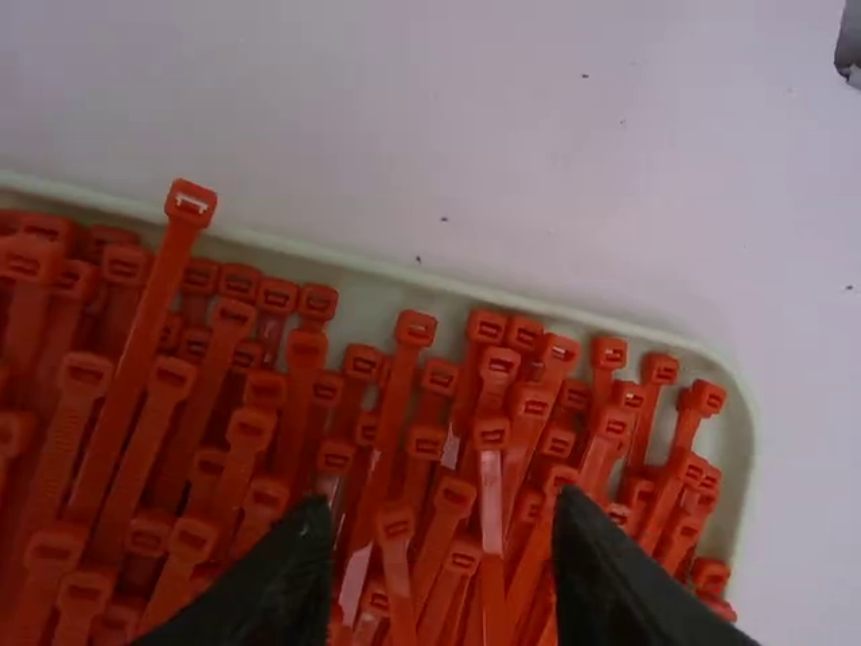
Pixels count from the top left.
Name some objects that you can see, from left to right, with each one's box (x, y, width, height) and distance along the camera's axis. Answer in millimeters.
white plastic tray: [0, 171, 755, 389]; 136 mm
red cable tie: [3, 522, 84, 124]; 104 mm
red cable tie: [52, 567, 65, 79]; 108 mm
red cable tie: [65, 179, 152, 346]; 110 mm
red cable tie: [87, 355, 109, 212]; 115 mm
red cable tie: [91, 245, 62, 116]; 113 mm
red cable tie: [137, 515, 81, 122]; 114 mm
red cable tie: [152, 299, 104, 214]; 123 mm
red cable tie: [179, 257, 42, 70]; 121 mm
red cable tie: [184, 447, 43, 68]; 120 mm
red cable tie: [209, 406, 68, 150]; 118 mm
red cable tie: [217, 262, 45, 42]; 124 mm
red cable tie: [229, 475, 60, 85]; 121 mm
red cable tie: [256, 277, 43, 90]; 127 mm
red cable tie: [297, 284, 42, 48]; 131 mm
red cable tie: [375, 503, 43, 143]; 121 mm
red cable tie: [417, 537, 66, 109]; 131 mm
red cable tie: [506, 464, 72, 170]; 137 mm
red cable tie: [627, 353, 52, 118]; 155 mm
red cable tie: [673, 380, 53, 70]; 147 mm

